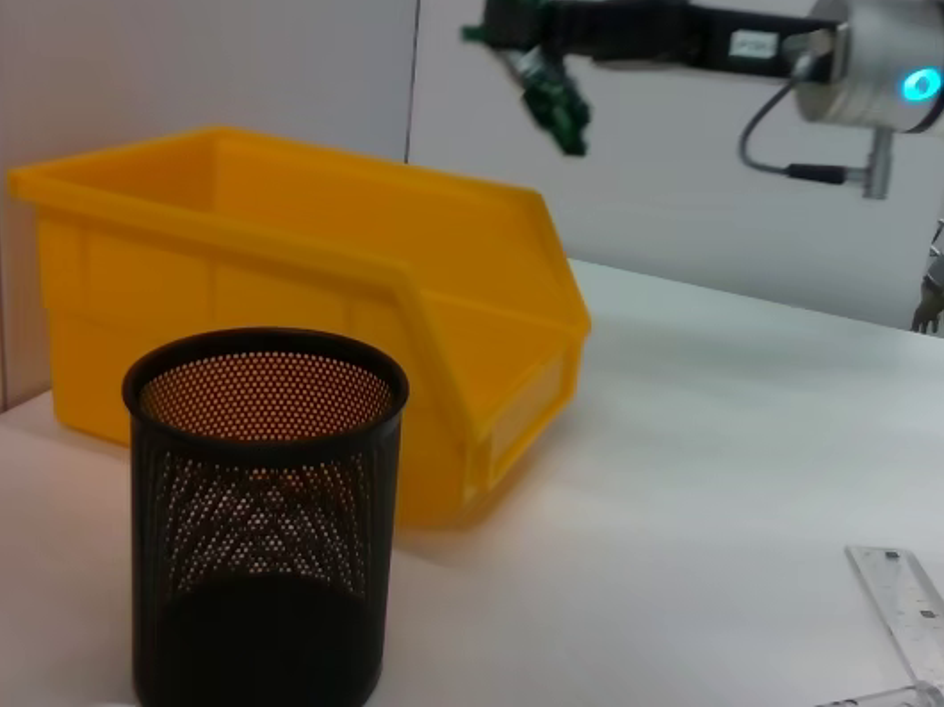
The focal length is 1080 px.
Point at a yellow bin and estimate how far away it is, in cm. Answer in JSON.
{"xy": [316, 300], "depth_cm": 41.4}
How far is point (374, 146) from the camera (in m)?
0.806
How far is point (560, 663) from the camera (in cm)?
38.1
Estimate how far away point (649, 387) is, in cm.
61.5
